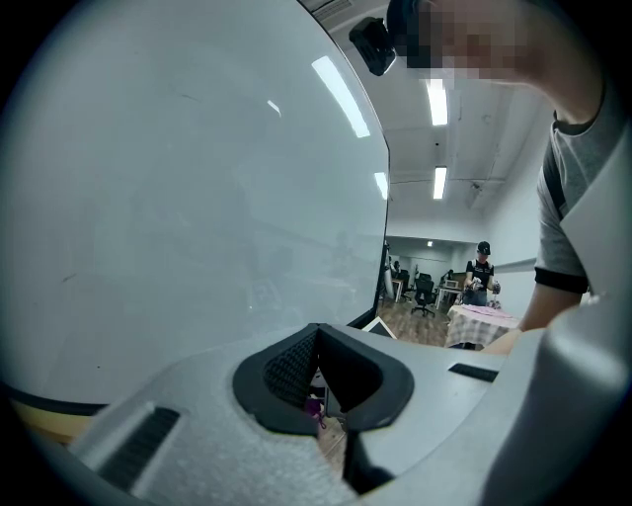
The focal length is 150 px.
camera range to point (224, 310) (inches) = 6.0
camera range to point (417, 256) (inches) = 182.3
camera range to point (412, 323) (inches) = 104.3
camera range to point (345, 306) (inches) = 16.3
